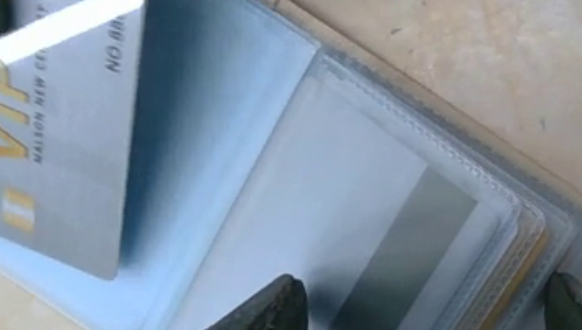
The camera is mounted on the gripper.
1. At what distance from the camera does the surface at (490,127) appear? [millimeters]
152
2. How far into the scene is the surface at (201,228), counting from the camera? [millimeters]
179
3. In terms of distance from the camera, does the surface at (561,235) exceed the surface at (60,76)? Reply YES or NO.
NO
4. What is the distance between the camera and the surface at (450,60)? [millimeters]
155
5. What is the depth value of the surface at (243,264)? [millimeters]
170
